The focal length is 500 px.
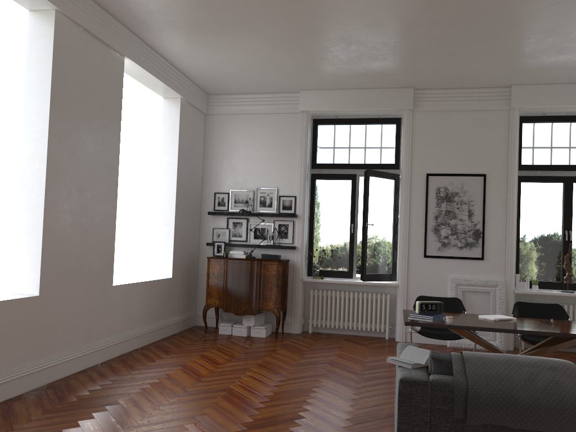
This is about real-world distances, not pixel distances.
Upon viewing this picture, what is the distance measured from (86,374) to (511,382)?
4.17 metres

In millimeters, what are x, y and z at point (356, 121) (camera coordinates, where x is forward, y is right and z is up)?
(8384, 1158, 1776)

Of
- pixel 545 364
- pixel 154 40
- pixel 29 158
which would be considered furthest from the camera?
pixel 154 40

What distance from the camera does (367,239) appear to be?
25.5 feet

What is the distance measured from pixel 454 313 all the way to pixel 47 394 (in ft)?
14.0

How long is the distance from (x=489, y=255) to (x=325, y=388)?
3866 millimetres

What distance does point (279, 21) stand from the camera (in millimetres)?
5692

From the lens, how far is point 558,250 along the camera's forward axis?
25.2 ft

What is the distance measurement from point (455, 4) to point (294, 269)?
15.1ft

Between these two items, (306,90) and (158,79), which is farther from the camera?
(306,90)

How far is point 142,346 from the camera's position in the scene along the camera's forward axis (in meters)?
6.72

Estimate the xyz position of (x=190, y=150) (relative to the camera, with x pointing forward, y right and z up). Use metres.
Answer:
(8.14, -1.58, 1.25)

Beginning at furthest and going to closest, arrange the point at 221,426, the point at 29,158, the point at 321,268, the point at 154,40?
the point at 321,268, the point at 154,40, the point at 29,158, the point at 221,426

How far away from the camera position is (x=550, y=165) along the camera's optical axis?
304 inches

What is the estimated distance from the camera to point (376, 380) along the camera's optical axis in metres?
5.50

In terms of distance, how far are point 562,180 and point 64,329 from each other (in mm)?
7237

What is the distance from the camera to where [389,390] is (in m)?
5.13

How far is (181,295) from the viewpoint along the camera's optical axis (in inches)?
313

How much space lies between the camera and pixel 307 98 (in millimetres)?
8167

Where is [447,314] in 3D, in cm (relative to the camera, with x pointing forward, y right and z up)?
(559, 179, -98)

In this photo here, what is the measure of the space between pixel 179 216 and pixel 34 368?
3493 mm

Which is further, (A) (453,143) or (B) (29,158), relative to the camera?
(A) (453,143)

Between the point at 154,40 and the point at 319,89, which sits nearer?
the point at 154,40
